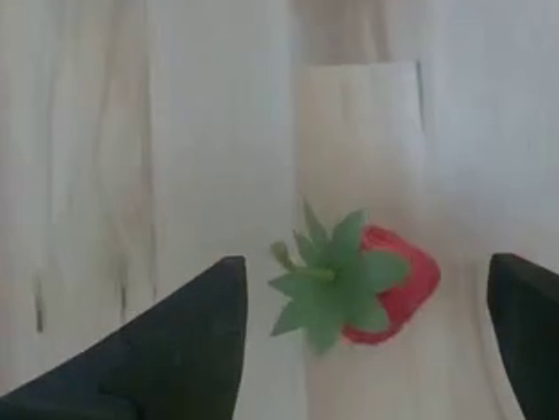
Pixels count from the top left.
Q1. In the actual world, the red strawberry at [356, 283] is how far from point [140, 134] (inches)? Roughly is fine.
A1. 3

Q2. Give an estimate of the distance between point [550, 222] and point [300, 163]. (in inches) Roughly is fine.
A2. 3

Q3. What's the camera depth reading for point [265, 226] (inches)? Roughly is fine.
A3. 7

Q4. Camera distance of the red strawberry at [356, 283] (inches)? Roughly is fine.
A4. 7

